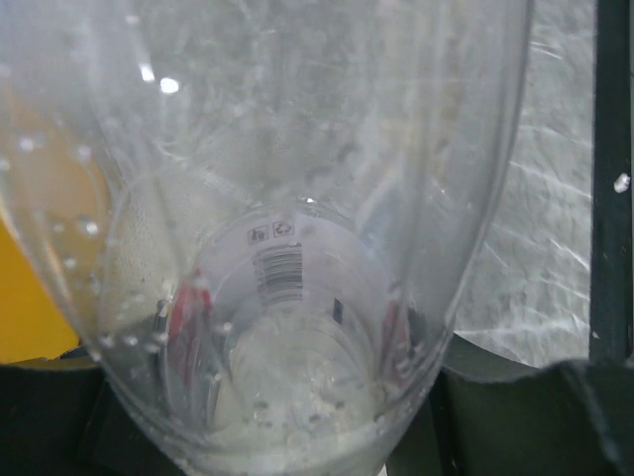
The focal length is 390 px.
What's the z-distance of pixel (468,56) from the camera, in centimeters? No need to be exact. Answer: Roughly 32 cm.
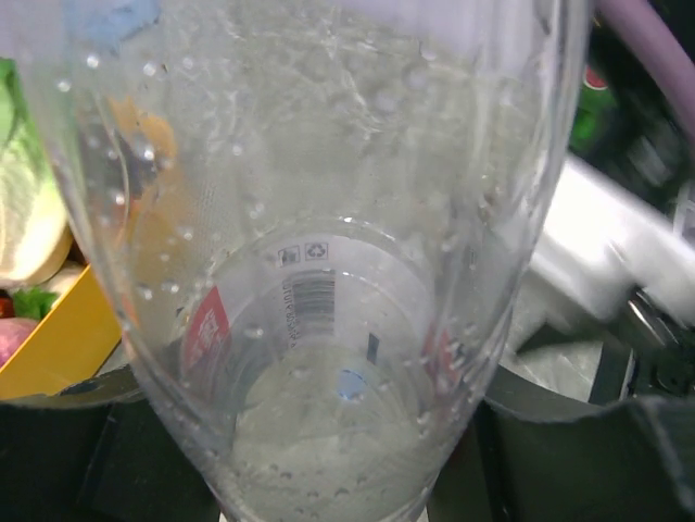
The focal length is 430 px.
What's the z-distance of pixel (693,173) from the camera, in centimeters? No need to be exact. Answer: Roughly 19 cm.
